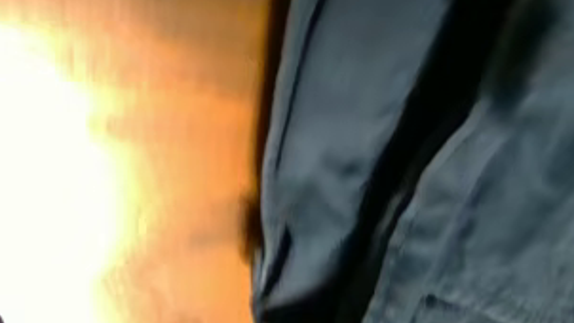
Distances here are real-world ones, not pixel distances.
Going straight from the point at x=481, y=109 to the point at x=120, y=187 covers 0.083 m.
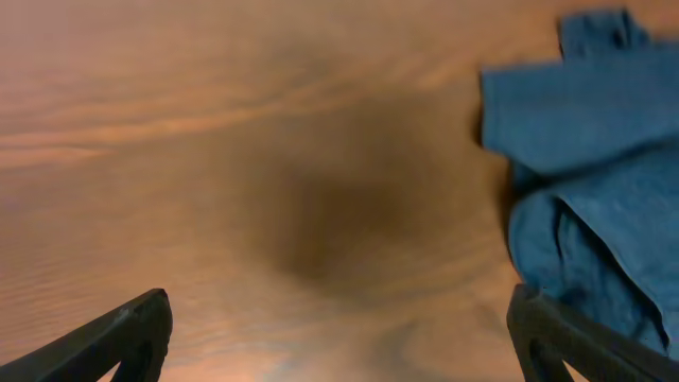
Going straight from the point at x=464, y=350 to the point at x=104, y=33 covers 0.399 m.
